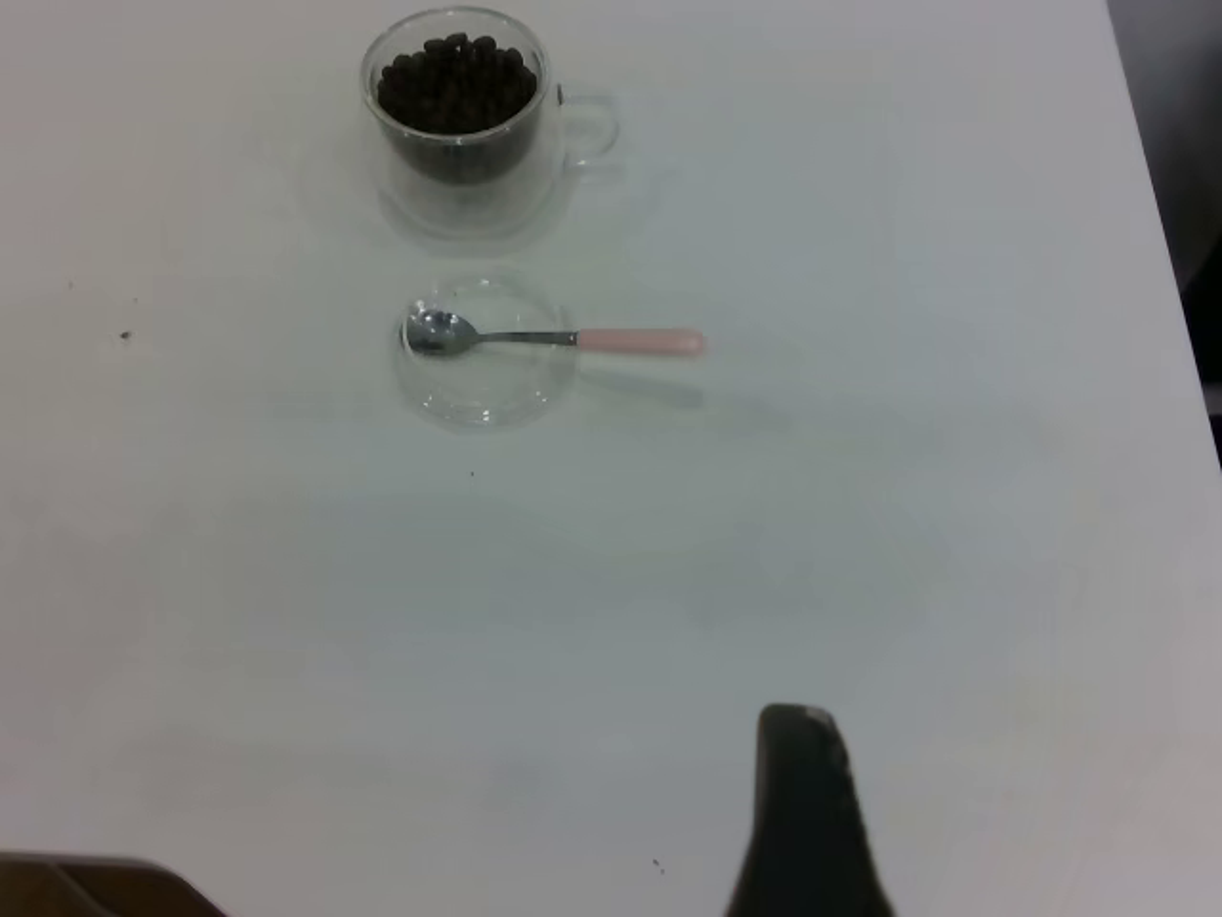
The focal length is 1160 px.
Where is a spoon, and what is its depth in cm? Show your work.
Position in the image: (434, 333)
Edges: (403, 330), (702, 353)
Size in pixels = √((702 - 403)² + (353 - 330)²) = 300 px
True size ≈ 14.2 cm
Depth = focal length · true size / size in pixels = 1160 · 14.2 / 300 = 54.9 cm
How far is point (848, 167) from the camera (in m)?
0.604
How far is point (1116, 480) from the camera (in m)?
0.518
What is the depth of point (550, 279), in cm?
56.9
